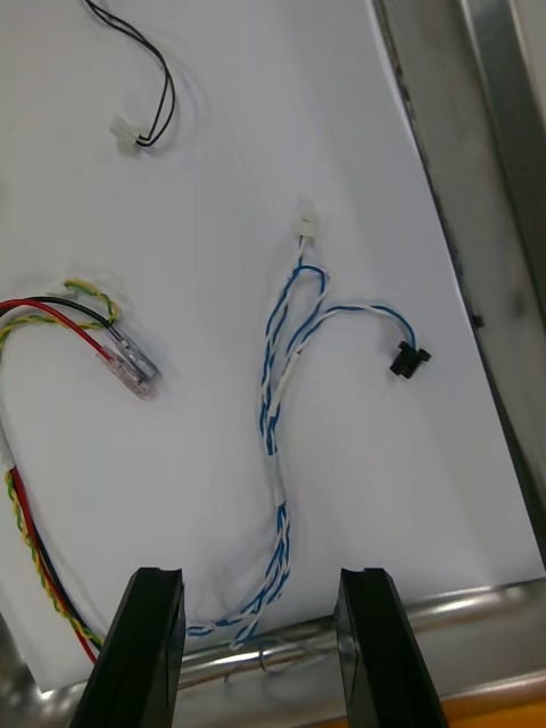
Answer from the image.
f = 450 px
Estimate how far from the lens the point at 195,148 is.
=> Depth: 5.5 in.
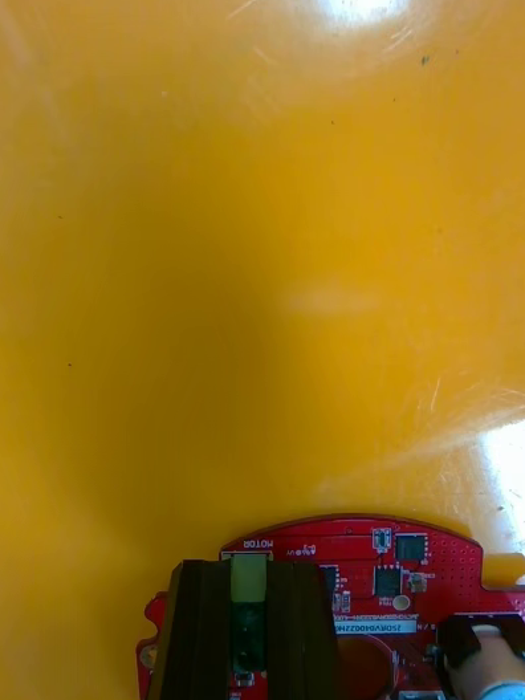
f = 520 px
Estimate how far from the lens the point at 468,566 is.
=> Depth: 4.3 in.
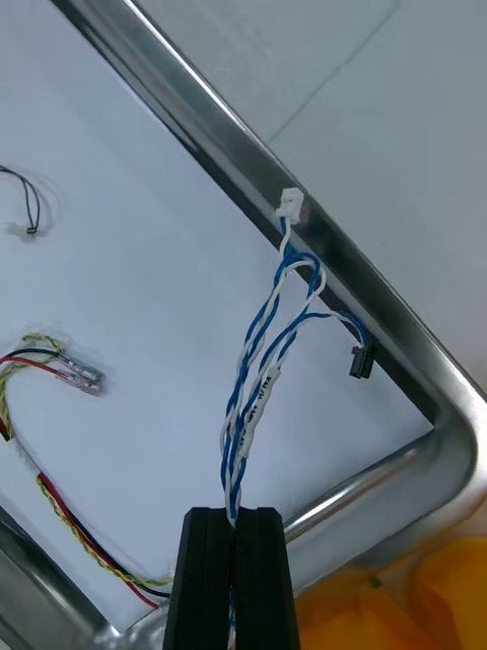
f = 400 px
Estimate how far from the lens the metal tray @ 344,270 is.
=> Depth: 5.8 in.
